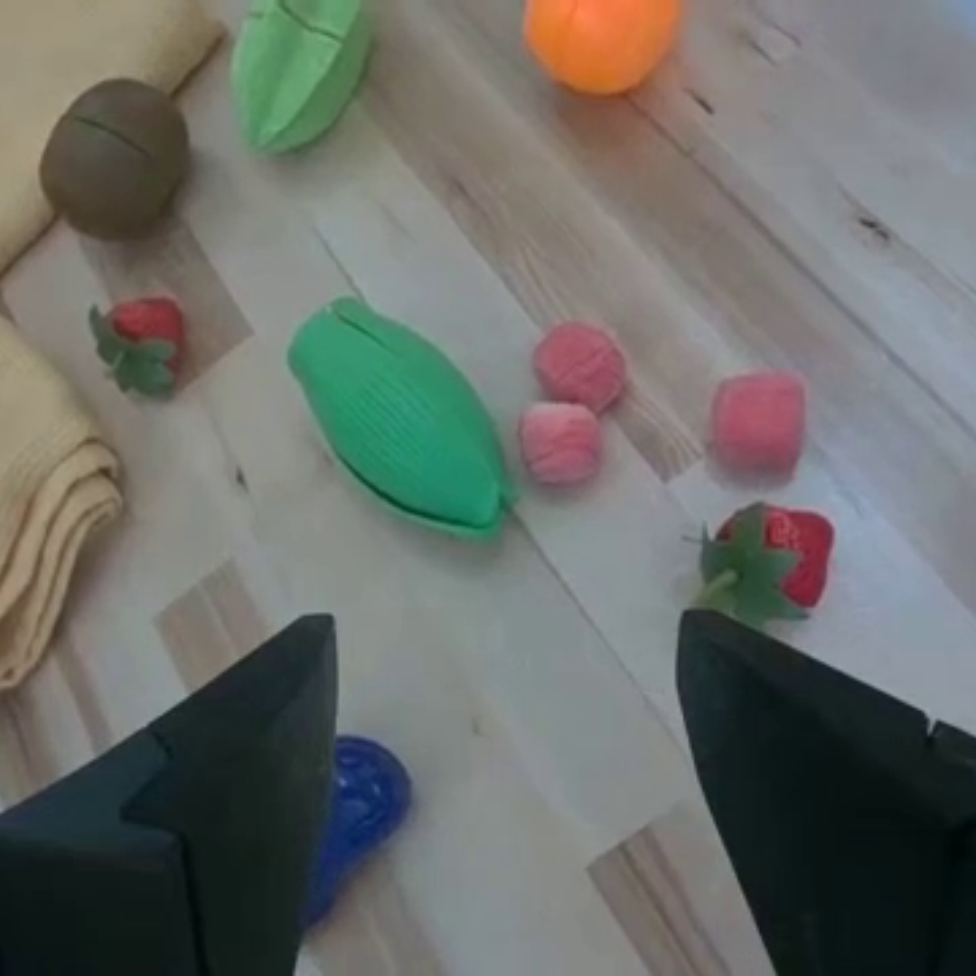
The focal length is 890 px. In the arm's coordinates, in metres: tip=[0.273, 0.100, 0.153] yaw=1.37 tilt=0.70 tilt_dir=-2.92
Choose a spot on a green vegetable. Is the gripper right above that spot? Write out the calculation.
Green vegetable: at (402, 416)
Spot straight below the gripper: (647, 700)
Gap right in the image ~ -0.065 m
Gap up in the image ~ 0.085 m
Image right, in the arm's axes = (cos(yaw), sin(yaw)) = (cos(1.37), sin(1.37)) = (0.199, 0.980)
Image up, in the arm's axes = (-sin(yaw), cos(yaw)) = (-0.980, 0.199)
Move = gap right * image right + gap up * image up = -0.065 * (0.199, 0.980) + 0.085 * (-0.980, 0.199) = (-0.096, -0.047) m
New position = tip + move = (0.273, 0.100) + (-0.096, -0.047) = (0.177, 0.053) m
Distance to move = sqrt((-0.096)**2 + (-0.047)**2) = 0.107 m
Lined up (within 0.02 m)? 0.107 >= 0.02, so no
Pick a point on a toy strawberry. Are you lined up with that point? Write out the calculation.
Toy strawberry: at (136, 334)
Spot straight below the gripper: (647, 700)
Gap right in the image ~ -0.179 m
Gap up in the image ~ 0.135 m
Image right, in the arm's axes = (cos(yaw), sin(yaw)) = (cos(1.37), sin(1.37)) = (0.199, 0.980)
Image up, in the arm's axes = (-sin(yaw), cos(yaw)) = (-0.980, 0.199)
Move = gap right * image right + gap up * image up = -0.179 * (0.199, 0.980) + 0.135 * (-0.980, 0.199) = (-0.168, -0.149) m
New position = tip + move = (0.273, 0.100) + (-0.168, -0.149) = (0.105, -0.049) m
Distance to move = sqrt((-0.168)**2 + (-0.149)**2) = 0.225 m
Lined up (within 0.02 m)? 0.225 >= 0.02, so no
